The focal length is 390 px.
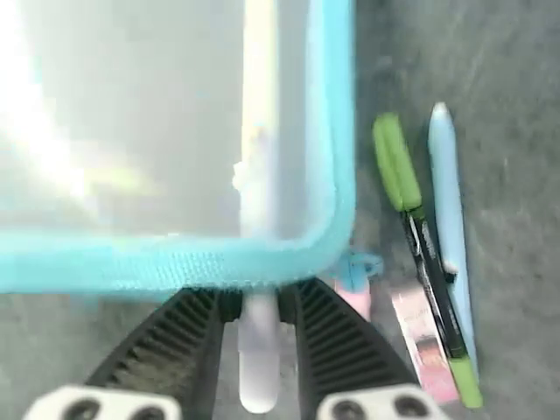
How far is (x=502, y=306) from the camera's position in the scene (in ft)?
0.641

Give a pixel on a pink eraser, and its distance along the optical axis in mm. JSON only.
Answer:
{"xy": [419, 342], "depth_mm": 186}

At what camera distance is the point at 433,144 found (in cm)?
18.1

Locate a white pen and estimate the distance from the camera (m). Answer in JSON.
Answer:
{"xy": [259, 358], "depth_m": 0.130}

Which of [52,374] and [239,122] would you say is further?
[52,374]

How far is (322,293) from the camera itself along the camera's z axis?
0.111 meters

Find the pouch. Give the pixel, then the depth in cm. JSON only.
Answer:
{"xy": [132, 131], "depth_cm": 17.7}

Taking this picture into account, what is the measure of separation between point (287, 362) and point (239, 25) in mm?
164

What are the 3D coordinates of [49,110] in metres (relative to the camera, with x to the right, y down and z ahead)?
(-0.109, -0.045, 0.180)

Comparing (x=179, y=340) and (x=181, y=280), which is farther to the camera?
(x=181, y=280)

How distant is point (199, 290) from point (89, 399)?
4.2 centimetres

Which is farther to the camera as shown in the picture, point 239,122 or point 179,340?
point 239,122

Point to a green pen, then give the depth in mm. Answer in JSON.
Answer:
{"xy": [417, 255], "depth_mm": 184}

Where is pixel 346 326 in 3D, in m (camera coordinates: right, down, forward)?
(0.014, 0.029, 0.098)

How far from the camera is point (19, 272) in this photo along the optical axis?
114 millimetres

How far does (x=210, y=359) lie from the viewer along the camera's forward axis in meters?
0.094

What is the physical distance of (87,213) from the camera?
0.183m

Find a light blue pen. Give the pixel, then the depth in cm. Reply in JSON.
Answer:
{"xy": [451, 236], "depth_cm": 18.4}

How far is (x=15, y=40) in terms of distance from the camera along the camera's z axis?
182mm

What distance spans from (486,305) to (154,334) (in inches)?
6.56

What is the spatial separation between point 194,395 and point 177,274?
39mm

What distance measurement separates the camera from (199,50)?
0.582ft
